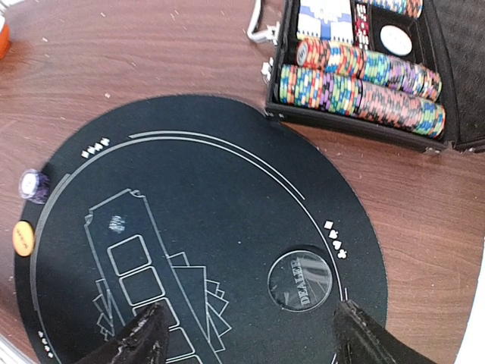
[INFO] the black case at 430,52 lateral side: right
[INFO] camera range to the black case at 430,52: 0.237 m
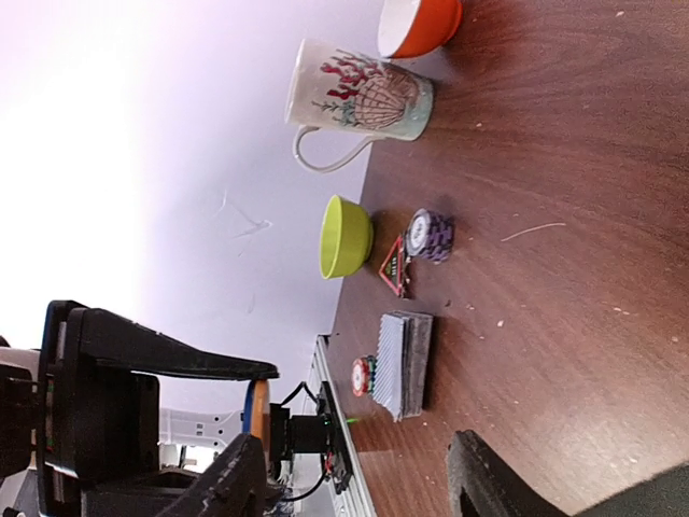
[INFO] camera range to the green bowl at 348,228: 0.441 m
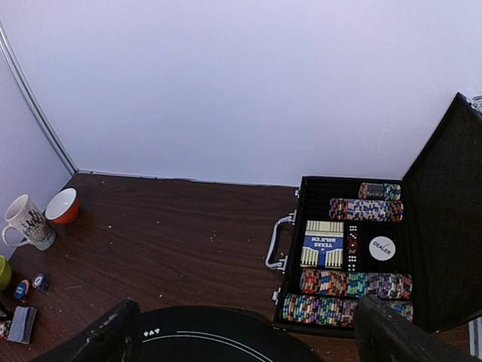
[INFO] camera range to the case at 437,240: 0.293 m
